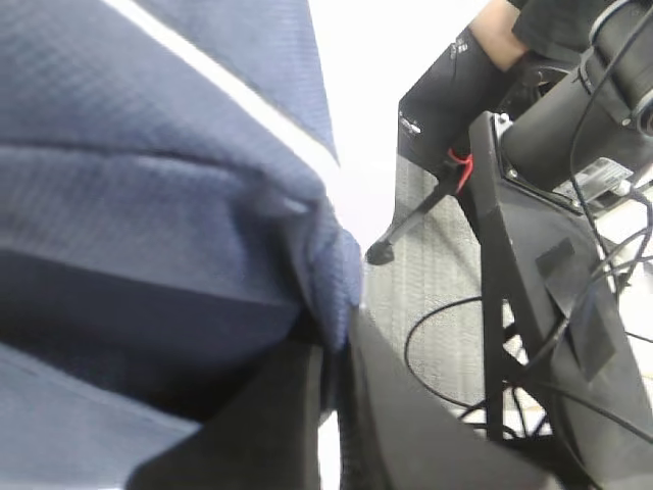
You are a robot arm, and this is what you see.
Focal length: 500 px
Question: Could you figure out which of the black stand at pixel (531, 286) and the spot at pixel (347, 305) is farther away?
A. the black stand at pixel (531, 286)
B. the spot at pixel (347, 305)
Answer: A

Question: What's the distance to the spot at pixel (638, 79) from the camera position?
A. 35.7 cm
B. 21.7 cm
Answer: A

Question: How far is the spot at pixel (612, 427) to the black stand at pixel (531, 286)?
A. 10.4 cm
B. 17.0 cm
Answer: A

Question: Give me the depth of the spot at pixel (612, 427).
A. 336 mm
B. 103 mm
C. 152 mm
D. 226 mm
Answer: A

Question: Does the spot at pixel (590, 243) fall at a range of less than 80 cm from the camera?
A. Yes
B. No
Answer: A

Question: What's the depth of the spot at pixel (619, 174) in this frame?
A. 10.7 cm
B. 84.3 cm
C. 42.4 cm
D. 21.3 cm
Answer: C

